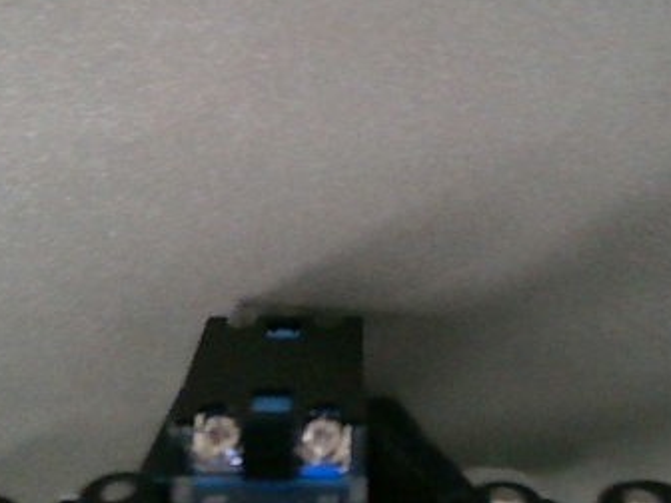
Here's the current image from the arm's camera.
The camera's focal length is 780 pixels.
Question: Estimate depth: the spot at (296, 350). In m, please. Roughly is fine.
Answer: ~0.13 metres.

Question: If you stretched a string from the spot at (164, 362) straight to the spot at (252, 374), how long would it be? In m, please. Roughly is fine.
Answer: ~0.03 metres.

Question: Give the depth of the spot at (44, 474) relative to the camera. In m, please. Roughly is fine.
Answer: ~0.17 metres.

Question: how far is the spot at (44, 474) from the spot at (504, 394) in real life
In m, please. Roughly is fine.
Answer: ~0.10 metres.

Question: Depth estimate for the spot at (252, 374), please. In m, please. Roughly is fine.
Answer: ~0.13 metres.

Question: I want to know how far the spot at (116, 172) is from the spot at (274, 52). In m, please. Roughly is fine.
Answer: ~0.04 metres.

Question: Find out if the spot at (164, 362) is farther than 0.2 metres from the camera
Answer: No.

